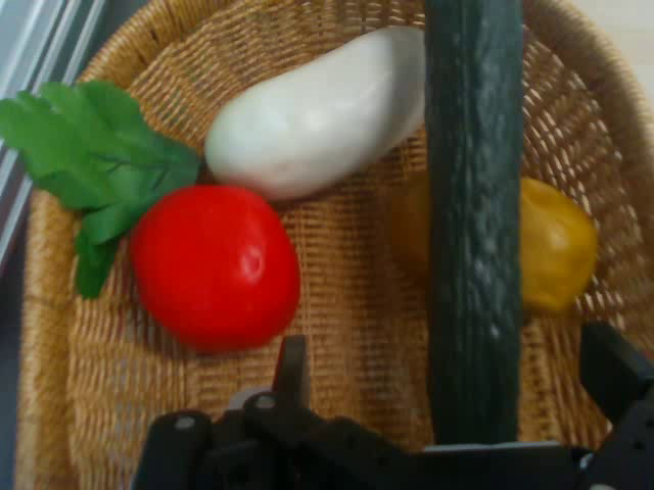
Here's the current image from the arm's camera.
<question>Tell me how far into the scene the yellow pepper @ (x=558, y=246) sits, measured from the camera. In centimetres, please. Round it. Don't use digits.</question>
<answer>twenty-six centimetres</answer>
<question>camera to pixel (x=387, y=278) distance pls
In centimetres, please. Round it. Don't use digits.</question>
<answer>thirty-one centimetres</answer>
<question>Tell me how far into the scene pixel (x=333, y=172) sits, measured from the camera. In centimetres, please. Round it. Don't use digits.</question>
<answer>twenty-nine centimetres</answer>
